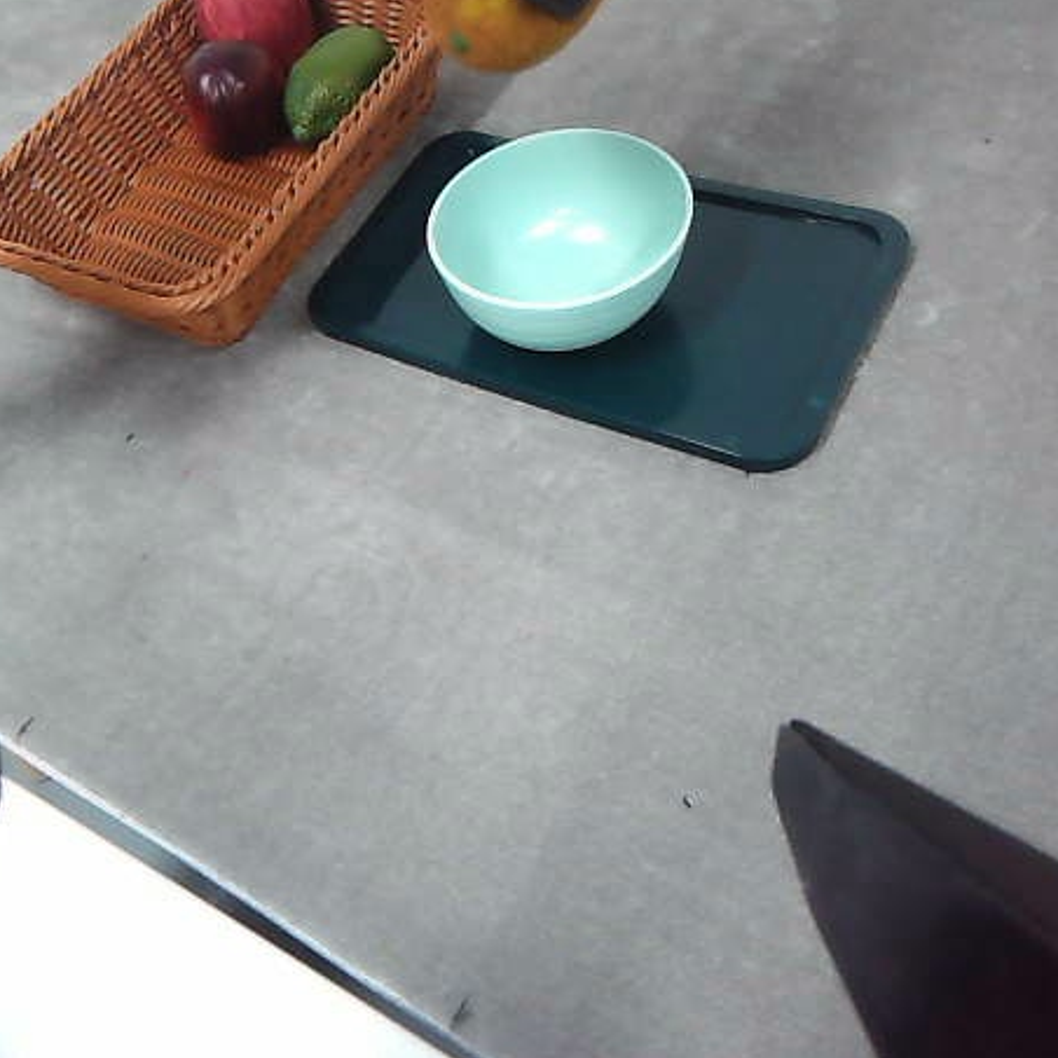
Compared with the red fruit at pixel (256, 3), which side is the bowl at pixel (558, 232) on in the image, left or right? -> Right.
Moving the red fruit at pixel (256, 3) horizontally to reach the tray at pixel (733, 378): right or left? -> Right.
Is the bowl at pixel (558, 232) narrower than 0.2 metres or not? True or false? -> True.
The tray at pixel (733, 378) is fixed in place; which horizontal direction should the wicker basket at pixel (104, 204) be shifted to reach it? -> Right.
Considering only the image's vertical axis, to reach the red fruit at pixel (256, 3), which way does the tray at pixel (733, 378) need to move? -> Up.
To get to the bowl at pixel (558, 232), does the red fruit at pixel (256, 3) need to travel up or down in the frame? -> Down.
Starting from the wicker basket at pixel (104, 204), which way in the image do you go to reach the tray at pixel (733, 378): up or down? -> Down.
